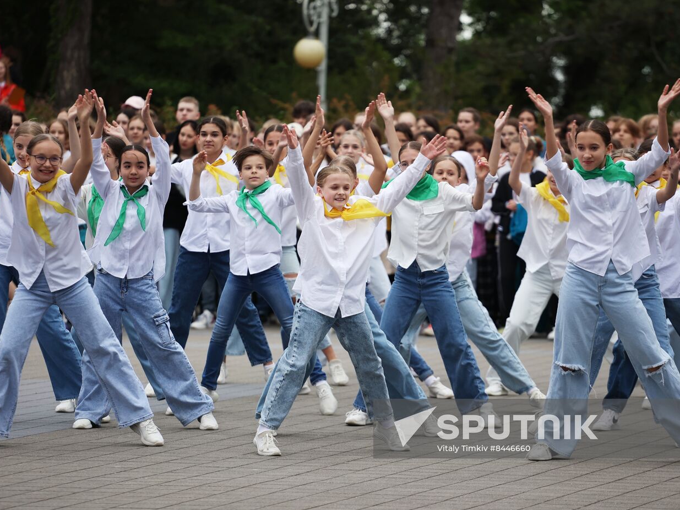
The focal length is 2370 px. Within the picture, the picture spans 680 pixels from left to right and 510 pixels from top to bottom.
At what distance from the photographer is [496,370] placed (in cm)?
1630

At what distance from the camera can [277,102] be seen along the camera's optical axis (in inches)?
1417

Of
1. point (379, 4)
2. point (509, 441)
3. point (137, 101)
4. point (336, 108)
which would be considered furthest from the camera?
point (379, 4)

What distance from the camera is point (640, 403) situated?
1740cm

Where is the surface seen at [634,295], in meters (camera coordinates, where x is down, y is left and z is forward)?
(0.22, -1.62, 13.05)

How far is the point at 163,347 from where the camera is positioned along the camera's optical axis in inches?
575

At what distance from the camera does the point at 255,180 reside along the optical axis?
16224 millimetres

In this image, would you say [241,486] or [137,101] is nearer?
[241,486]

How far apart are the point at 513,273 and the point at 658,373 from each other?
12.8 m

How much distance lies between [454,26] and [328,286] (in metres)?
39.2

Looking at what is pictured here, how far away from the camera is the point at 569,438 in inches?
522

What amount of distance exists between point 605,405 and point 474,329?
1.34 m

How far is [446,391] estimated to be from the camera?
1782 cm

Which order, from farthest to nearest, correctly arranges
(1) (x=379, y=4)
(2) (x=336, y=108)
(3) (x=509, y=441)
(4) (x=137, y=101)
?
(1) (x=379, y=4) → (2) (x=336, y=108) → (4) (x=137, y=101) → (3) (x=509, y=441)

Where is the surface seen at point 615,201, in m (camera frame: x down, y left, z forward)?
(-0.29, -1.53, 13.14)

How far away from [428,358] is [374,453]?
863 centimetres

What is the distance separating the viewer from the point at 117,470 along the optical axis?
41.3ft

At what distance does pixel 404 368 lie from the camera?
14.4 m

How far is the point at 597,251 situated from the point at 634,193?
17.9 inches

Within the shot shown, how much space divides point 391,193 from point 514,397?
4563 mm

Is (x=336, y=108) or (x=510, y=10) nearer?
(x=336, y=108)

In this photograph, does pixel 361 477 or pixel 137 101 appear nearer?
pixel 361 477

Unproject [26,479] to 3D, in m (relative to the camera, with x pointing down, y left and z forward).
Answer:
(1.15, 1.60, 12.10)
